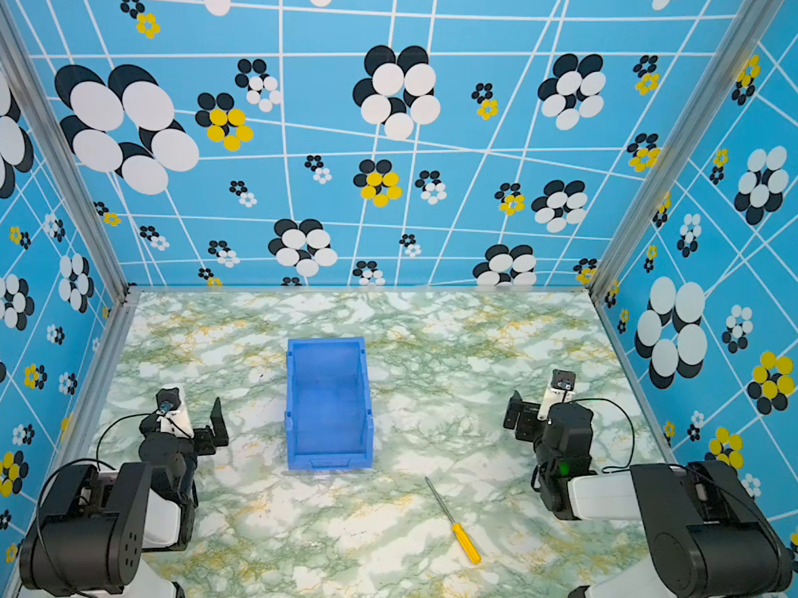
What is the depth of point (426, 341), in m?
1.126
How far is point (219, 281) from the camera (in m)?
1.264
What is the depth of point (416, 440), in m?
0.969
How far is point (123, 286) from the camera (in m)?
1.248
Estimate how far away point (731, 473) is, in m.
0.504
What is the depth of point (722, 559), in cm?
44.8
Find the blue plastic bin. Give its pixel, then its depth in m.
(327, 399), 1.027 m
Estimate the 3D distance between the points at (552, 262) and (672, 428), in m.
0.441
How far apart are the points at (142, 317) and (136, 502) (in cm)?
74.8
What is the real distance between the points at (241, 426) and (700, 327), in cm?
89.3
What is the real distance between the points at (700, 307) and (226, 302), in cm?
98.1
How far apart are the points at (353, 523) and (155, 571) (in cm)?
33.9
